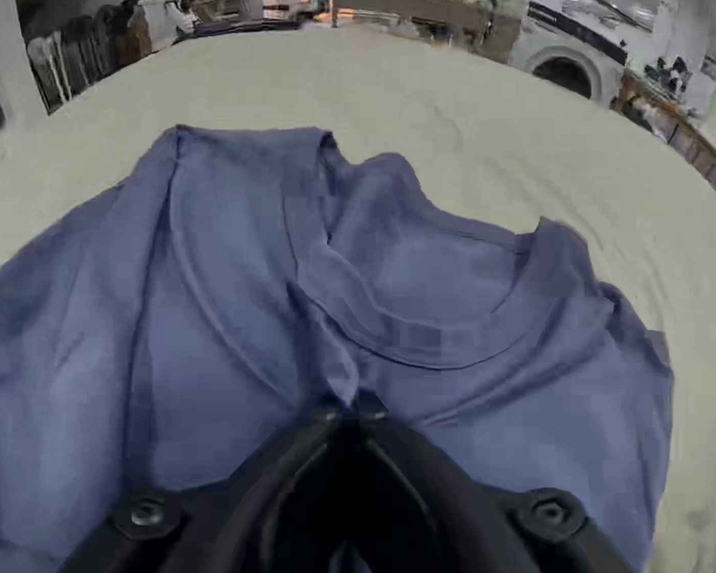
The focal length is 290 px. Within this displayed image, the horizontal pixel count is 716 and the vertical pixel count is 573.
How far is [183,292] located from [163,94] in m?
0.30

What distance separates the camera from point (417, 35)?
4.223 feet

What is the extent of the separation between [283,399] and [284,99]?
26.5 centimetres

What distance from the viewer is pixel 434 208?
174 millimetres

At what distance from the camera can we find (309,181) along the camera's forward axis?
0.17 meters

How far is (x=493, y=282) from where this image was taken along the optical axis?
16.4 cm

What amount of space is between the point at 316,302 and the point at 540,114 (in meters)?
0.45

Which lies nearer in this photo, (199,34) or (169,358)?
(169,358)

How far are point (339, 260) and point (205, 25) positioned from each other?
0.80 metres

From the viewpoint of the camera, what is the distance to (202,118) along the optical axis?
8.47 inches

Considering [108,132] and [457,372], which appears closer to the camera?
[457,372]

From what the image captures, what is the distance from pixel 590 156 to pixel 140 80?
2.224 feet

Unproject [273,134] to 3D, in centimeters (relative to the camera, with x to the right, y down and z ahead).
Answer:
(-5.9, -10.6, 17.8)

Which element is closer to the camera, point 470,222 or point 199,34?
point 470,222

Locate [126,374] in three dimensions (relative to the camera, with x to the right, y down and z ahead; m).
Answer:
(-0.123, 0.050, 0.119)

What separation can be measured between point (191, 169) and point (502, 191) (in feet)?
0.73

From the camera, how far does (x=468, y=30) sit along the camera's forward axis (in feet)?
3.38

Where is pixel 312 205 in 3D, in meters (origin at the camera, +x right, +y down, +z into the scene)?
(-0.026, -0.047, 0.161)

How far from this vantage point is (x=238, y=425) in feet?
0.41

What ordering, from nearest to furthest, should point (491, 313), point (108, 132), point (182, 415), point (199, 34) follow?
point (182, 415) < point (491, 313) < point (108, 132) < point (199, 34)

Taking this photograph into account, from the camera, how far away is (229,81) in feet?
0.88

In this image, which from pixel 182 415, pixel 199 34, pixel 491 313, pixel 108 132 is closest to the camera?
pixel 182 415

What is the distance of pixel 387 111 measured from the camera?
24.1 centimetres
